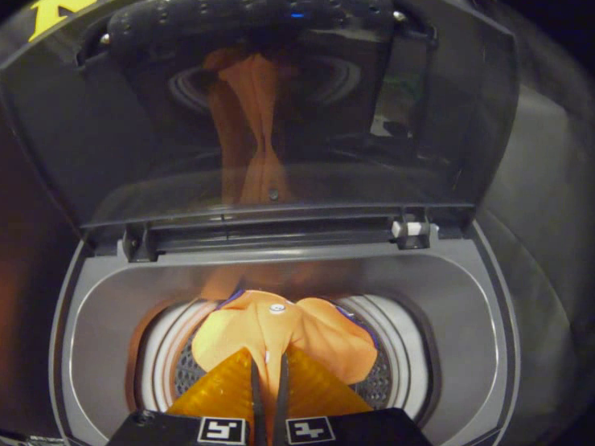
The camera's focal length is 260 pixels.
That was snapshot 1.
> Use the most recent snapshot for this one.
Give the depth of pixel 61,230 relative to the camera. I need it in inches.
6.9
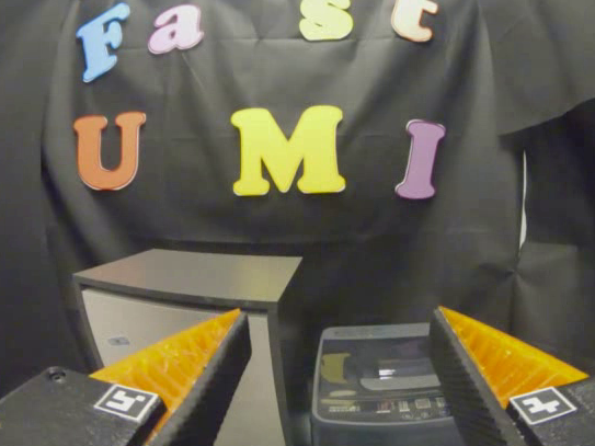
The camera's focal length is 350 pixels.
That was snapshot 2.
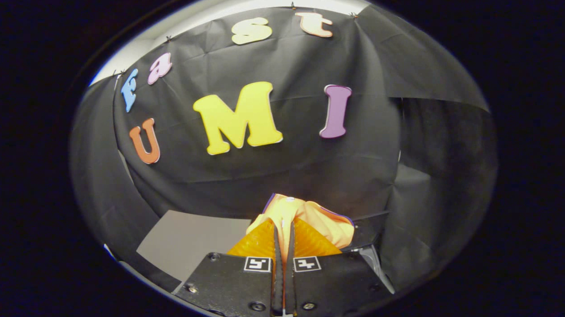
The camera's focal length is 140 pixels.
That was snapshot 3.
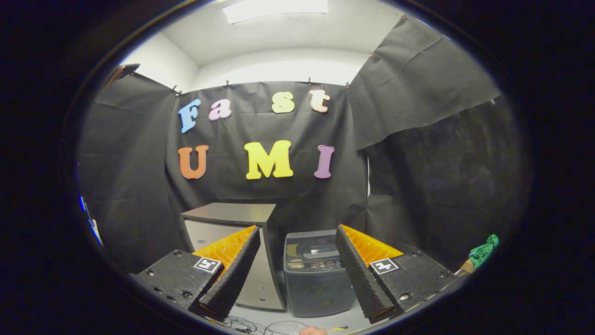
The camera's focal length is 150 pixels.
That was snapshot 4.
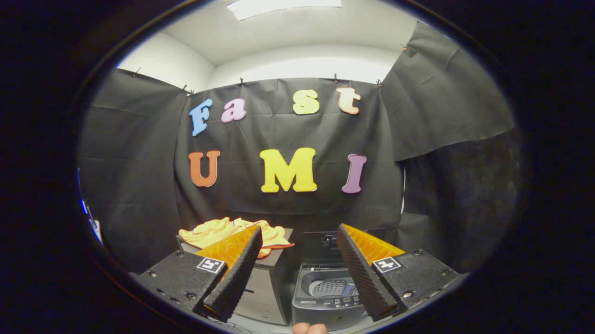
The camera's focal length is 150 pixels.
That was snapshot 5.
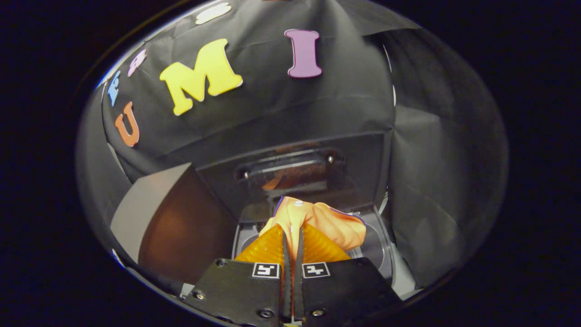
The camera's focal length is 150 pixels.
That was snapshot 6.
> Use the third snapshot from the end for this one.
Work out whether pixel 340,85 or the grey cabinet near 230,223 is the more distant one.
pixel 340,85
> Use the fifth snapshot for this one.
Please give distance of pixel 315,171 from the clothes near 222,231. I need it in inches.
26.5
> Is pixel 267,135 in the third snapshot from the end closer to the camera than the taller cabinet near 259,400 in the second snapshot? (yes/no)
no
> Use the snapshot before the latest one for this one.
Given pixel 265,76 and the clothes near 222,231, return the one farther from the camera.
pixel 265,76
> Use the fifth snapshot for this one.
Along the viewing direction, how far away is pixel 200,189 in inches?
38.1
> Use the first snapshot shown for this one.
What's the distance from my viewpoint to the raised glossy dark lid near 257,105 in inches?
5.7
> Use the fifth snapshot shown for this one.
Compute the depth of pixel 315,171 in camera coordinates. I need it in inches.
37.5
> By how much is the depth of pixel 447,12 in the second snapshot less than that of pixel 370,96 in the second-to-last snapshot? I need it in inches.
5.3
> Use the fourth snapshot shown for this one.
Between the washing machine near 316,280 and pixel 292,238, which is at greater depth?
pixel 292,238
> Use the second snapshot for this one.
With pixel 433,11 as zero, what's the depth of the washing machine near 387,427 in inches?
-14.5
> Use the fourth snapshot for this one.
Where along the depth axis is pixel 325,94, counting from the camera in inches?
40.8
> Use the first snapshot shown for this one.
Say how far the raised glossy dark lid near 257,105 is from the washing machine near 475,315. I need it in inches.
9.2
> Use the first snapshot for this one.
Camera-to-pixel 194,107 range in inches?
5.5
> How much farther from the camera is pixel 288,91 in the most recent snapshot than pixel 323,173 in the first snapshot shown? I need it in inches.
13.5
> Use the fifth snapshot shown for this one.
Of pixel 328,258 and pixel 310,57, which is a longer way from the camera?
pixel 310,57
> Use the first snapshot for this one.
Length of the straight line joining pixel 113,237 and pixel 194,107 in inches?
6.1
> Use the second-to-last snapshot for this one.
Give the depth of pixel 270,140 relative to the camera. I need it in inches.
38.1
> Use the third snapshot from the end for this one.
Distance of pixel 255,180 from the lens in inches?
37.9
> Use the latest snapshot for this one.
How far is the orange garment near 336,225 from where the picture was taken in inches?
5.8
